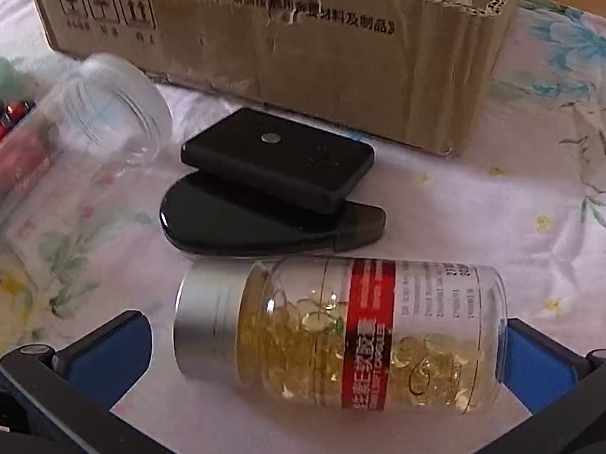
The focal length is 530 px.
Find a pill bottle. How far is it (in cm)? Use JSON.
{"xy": [351, 333], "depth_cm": 12.4}
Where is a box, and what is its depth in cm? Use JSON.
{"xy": [289, 33], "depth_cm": 21.6}
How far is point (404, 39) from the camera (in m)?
0.20
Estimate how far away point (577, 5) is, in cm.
34.2
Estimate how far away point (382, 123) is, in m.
0.23
